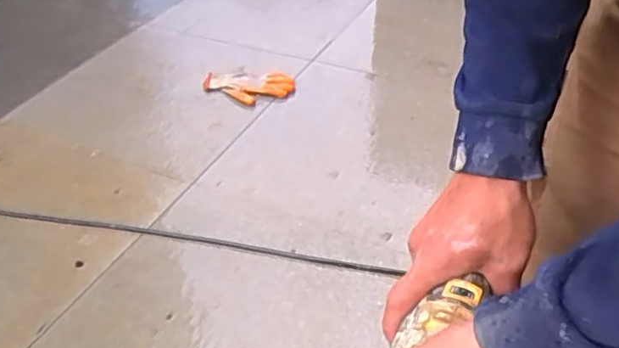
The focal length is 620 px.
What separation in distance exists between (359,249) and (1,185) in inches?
32.32

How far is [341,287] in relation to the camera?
1.089m

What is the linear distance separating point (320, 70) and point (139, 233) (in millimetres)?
684

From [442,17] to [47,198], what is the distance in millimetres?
1160

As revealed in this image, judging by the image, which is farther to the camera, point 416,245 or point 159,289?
point 159,289

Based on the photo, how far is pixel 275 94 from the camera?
155.5 cm

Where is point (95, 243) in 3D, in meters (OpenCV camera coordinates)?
(-0.419, 0.135, 1.199)

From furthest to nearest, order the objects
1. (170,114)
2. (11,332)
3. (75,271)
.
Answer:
(170,114) > (75,271) > (11,332)

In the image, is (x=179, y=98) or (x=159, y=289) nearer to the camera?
(x=159, y=289)

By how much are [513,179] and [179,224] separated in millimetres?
914

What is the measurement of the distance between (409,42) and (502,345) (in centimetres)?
145.9

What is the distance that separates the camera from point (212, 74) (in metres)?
1.631

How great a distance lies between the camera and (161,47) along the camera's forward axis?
1739 millimetres

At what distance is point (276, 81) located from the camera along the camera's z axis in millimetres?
1583

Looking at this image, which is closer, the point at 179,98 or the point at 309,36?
the point at 179,98

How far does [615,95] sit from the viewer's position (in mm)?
499

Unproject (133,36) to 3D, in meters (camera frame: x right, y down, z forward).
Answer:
(-0.510, -0.397, 1.781)

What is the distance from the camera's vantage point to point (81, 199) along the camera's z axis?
4.221 feet

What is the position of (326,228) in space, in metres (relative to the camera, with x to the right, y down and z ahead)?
(0.032, 0.107, 1.208)

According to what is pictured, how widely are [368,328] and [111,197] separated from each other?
2.020 feet

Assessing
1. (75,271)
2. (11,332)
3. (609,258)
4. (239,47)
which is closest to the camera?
(609,258)

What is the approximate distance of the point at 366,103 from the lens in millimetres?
1528

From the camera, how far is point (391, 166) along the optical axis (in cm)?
134.5
